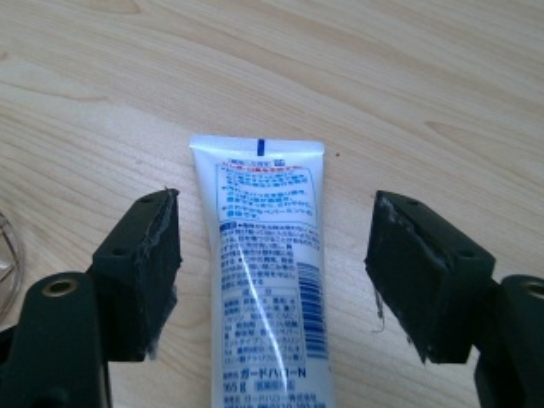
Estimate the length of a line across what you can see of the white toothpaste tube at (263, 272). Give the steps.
True span: about 3.9 cm
Endpoints: (213, 275), (321, 270)
Span in pixels = sqrt((321 - 213)^2 + (275 - 270)^2) = 108 px
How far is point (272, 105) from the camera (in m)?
0.193
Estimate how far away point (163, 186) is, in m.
0.174
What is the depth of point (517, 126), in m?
0.192
